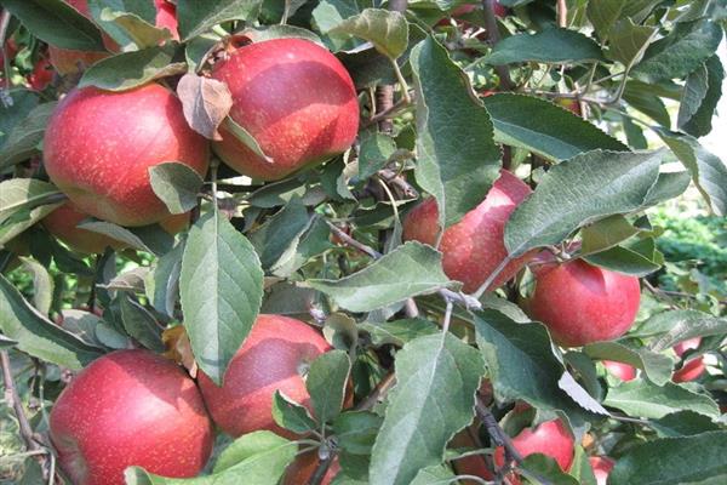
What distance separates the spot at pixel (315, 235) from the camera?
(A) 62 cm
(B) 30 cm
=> (A)
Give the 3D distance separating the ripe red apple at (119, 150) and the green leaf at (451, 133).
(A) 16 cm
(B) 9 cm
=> (A)
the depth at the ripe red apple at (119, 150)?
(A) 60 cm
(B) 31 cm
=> (A)
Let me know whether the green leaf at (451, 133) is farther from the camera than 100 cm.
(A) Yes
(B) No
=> (B)
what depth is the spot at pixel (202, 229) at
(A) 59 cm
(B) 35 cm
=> (A)
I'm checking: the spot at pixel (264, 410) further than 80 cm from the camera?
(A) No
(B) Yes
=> (A)
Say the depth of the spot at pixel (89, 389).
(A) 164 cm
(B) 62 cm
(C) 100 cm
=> (B)
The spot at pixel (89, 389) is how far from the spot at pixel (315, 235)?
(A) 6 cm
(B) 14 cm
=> (B)
